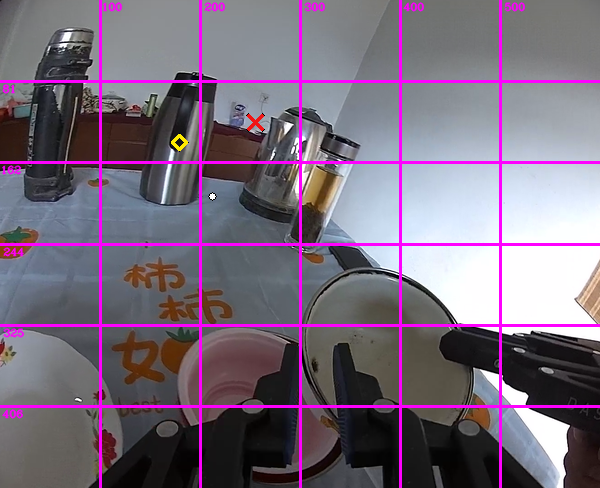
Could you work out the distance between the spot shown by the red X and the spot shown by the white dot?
roughly 209.1 centimeters
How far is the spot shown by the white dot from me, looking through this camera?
roughly 61.0 centimeters
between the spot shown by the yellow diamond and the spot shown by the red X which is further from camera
the spot shown by the red X
